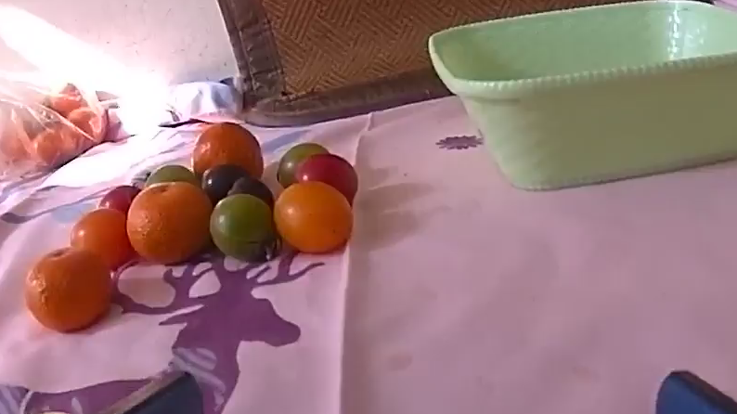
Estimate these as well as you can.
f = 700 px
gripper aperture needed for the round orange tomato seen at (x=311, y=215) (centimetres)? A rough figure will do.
3 centimetres.
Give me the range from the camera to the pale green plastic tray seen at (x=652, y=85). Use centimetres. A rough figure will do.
27 centimetres.
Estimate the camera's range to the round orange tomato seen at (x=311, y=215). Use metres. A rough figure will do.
0.28 metres.
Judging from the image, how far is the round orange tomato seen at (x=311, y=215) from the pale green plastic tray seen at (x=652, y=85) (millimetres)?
148 millimetres.
